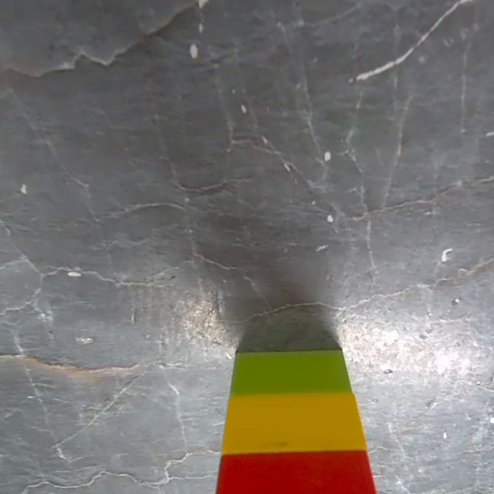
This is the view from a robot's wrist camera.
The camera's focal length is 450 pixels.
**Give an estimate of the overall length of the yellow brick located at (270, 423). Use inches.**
I'd put the yellow brick located at (270, 423) at 1.2 in.

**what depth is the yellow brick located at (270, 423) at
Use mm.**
Approximately 104 mm.

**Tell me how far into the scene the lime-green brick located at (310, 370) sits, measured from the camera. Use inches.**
I'd estimate 4.7 in.

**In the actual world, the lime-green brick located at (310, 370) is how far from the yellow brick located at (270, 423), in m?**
That's roughly 0.021 m.

